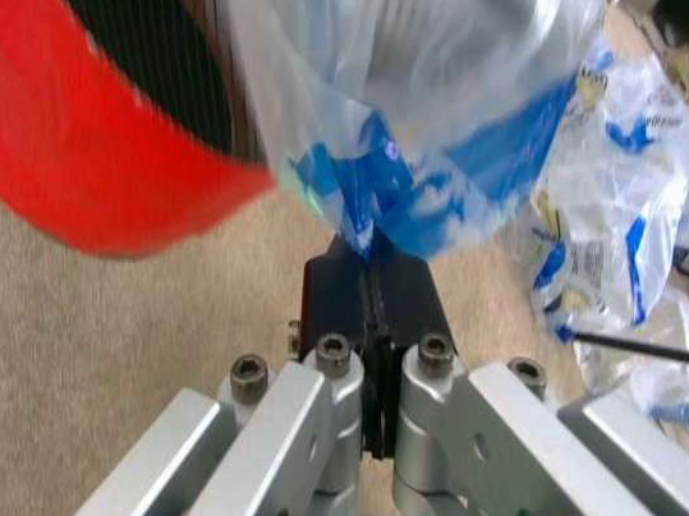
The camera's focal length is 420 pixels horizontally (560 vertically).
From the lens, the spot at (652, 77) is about 35.3 in away.
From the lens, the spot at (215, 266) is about 19.9 in away.
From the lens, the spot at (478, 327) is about 31.9 in away.
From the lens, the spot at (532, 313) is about 37.2 in away.
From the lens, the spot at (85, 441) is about 14.6 in away.
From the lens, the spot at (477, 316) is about 32.2 in away.
